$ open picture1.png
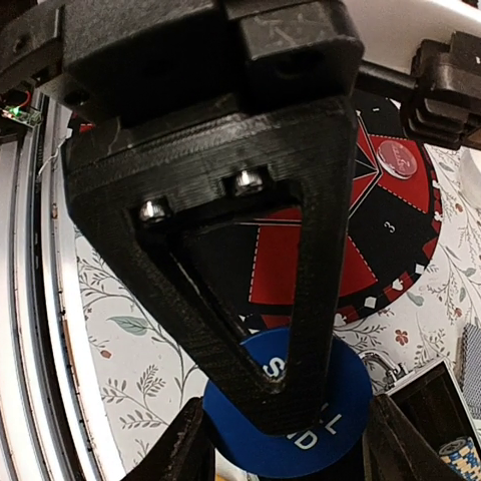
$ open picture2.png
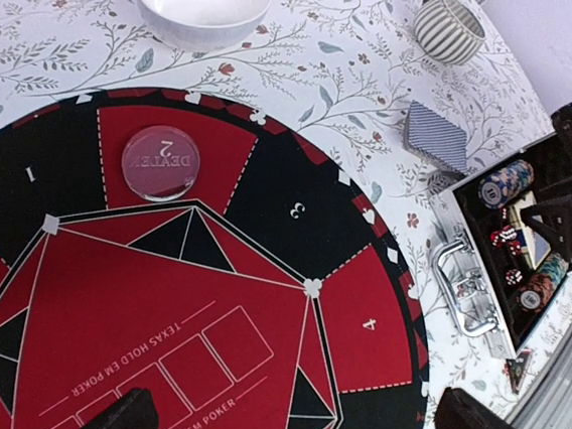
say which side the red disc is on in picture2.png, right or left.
left
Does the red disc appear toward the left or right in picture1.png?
right
